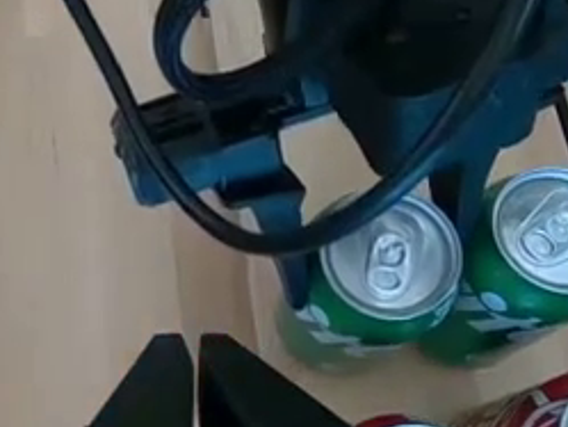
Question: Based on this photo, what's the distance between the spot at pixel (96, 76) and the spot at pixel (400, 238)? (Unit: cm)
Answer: roughly 29.3cm

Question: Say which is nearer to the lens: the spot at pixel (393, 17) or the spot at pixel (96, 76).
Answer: the spot at pixel (393, 17)

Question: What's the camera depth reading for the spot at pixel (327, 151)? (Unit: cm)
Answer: roughly 46.7cm

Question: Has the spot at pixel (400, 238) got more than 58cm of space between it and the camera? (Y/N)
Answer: N

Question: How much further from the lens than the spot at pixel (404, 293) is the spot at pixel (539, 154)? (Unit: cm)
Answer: roughly 17.4cm

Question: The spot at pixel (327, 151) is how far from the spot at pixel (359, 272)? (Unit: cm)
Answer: roughly 17.0cm

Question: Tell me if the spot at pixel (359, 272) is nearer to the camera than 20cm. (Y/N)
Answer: N

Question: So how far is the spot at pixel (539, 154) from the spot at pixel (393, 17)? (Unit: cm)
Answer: roughly 27.7cm

